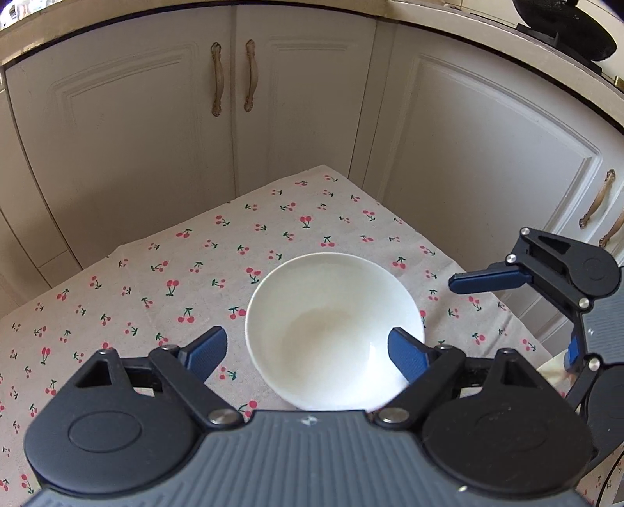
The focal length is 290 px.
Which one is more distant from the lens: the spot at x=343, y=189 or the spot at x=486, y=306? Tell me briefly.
My answer is the spot at x=343, y=189.
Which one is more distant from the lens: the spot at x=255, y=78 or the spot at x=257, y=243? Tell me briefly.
My answer is the spot at x=255, y=78.
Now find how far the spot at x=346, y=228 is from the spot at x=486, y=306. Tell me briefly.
Estimated: 16.8 cm.
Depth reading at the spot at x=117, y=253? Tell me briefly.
About 25.0 cm from the camera.
